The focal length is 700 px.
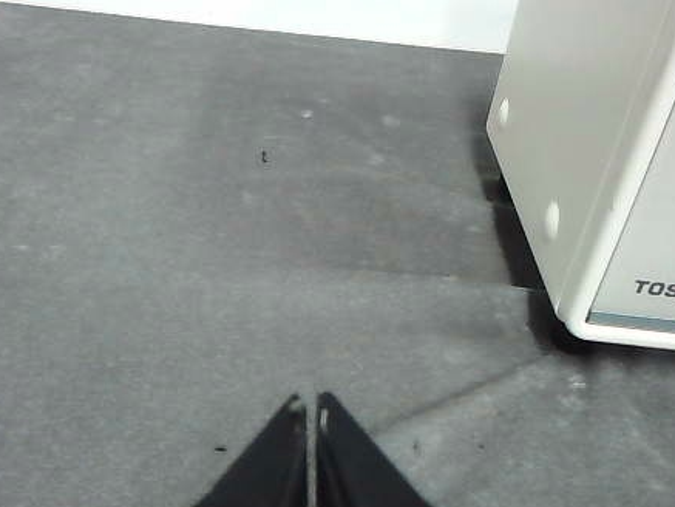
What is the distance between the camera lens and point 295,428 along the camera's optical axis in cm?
10.7

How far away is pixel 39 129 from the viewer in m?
0.458

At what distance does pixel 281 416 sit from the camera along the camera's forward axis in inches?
4.36

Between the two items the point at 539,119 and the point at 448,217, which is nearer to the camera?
the point at 539,119

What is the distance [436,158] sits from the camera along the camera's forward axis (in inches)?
19.20

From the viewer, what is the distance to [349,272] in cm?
36.1

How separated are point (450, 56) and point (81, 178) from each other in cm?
40.2

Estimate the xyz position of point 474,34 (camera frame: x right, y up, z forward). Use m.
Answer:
(0.134, 0.214, 0.691)

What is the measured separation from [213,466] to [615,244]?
0.172 meters

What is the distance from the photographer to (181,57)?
1.961 feet

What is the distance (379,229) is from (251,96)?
0.665ft

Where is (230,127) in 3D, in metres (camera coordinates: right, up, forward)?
(-0.076, 0.089, 0.493)

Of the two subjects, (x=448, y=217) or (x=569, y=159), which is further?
(x=448, y=217)

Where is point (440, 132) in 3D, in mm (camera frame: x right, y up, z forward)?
(77, 91, 525)

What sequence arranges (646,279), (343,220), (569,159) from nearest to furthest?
(646,279) → (569,159) → (343,220)

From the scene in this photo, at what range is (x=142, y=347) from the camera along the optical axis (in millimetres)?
298

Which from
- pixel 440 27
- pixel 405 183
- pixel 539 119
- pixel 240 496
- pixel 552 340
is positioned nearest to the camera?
pixel 240 496

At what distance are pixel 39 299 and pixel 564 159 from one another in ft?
0.799

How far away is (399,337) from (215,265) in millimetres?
100

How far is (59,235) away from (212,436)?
158 mm

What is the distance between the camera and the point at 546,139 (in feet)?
1.120

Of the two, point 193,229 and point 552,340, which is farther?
point 193,229

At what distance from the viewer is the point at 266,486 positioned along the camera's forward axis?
88 mm
